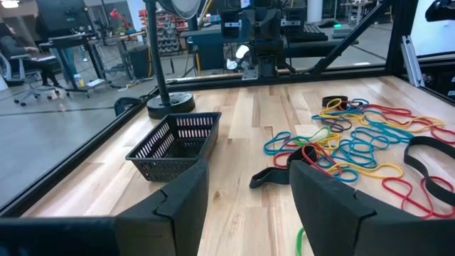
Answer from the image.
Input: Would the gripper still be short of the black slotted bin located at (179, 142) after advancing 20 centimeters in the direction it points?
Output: yes
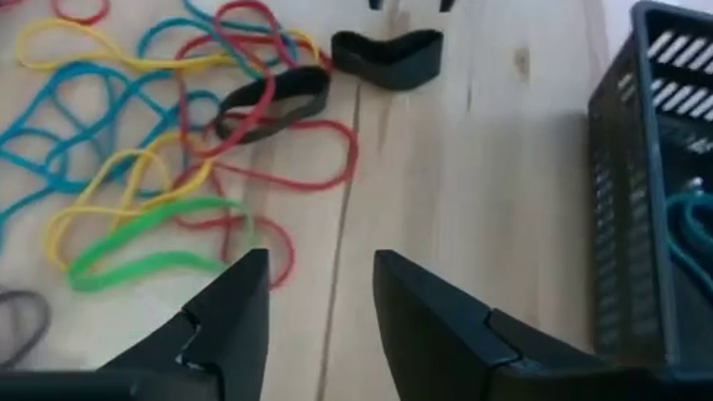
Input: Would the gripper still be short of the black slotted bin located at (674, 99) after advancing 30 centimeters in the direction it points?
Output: no
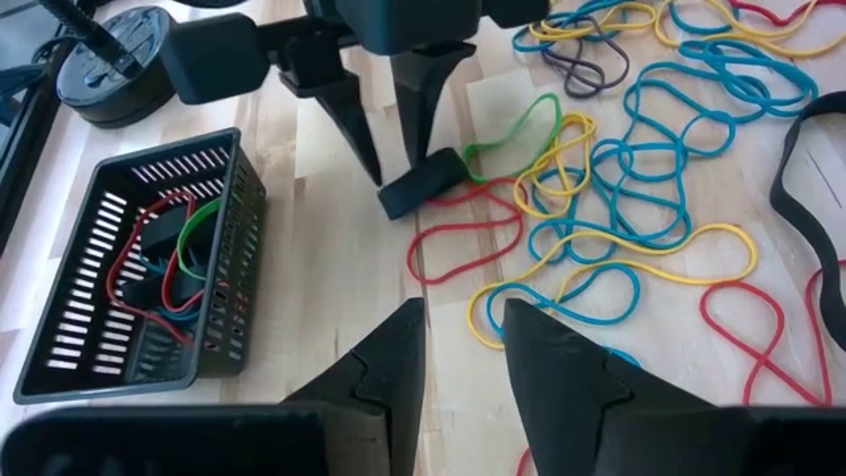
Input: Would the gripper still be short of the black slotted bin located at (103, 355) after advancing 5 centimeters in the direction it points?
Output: yes
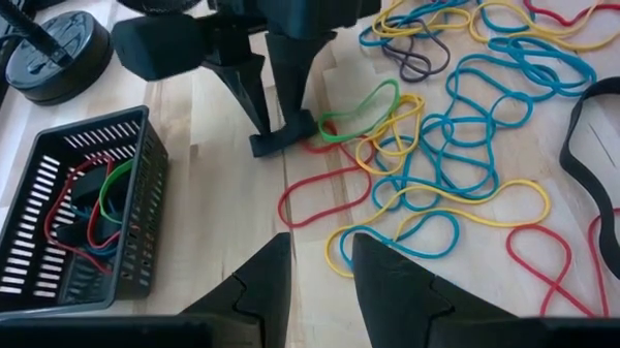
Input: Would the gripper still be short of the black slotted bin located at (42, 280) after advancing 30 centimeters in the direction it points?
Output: no
